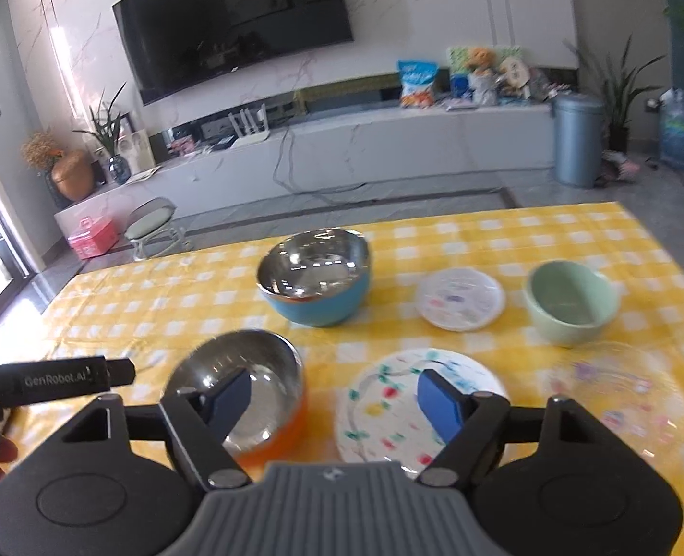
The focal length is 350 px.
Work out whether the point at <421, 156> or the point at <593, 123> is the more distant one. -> The point at <421, 156>.
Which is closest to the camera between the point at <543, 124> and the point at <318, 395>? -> The point at <318, 395>.
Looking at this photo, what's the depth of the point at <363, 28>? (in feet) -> Around 4.7 feet.
